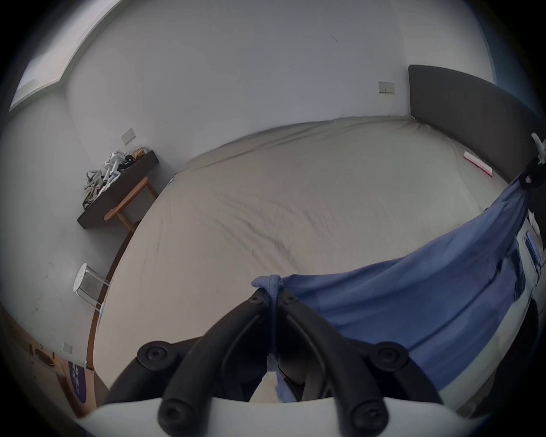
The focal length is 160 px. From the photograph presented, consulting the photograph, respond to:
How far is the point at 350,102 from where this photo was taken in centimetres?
90.9

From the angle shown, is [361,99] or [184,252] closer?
[184,252]

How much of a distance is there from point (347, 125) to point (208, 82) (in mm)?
976

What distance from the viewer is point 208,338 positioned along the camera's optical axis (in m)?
0.052

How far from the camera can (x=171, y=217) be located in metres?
0.589

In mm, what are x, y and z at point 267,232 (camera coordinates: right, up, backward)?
(-14, -34, -394)

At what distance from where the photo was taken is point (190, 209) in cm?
58.3

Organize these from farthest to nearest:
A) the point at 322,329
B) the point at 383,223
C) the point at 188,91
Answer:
the point at 188,91 → the point at 383,223 → the point at 322,329

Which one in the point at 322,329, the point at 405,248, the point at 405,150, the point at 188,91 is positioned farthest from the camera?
the point at 188,91

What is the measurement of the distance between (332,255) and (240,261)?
7.93 inches

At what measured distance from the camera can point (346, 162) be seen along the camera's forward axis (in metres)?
0.533

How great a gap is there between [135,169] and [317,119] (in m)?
1.413

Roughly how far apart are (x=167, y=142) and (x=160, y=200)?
0.641 m

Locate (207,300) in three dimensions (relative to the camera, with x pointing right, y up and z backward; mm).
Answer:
(-142, -174, -301)

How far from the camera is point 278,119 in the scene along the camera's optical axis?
40.11 inches

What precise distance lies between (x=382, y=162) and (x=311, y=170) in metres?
0.279

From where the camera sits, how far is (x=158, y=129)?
3.137 ft

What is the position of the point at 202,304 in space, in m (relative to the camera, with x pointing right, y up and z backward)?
(-0.153, -0.184, -0.296)

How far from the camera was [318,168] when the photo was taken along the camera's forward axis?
548mm

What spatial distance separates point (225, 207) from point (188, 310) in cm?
33.7

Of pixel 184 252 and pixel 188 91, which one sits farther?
pixel 188 91

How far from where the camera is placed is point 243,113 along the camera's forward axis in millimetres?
977

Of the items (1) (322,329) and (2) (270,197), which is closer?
(1) (322,329)
